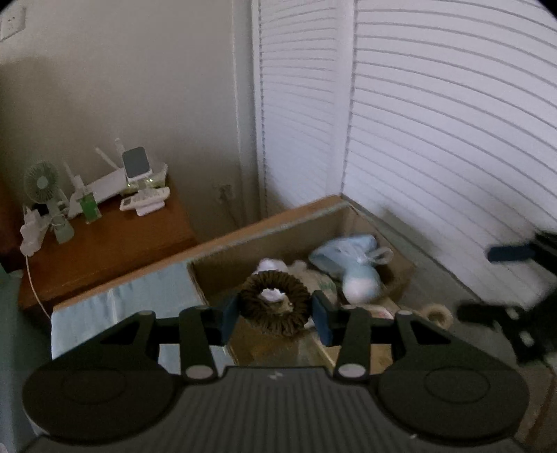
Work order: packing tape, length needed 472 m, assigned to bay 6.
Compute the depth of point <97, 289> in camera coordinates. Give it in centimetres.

32.0 cm

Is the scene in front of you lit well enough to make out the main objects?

Yes, the scene is lit well enough to make out the main objects.

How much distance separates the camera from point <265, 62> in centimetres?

65.5 cm

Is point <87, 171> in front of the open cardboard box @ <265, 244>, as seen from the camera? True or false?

False

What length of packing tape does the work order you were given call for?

The work order calls for 472 m of packing tape.

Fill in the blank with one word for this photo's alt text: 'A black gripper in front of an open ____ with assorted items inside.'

Box

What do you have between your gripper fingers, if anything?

A dark brown, bunched ring-like item

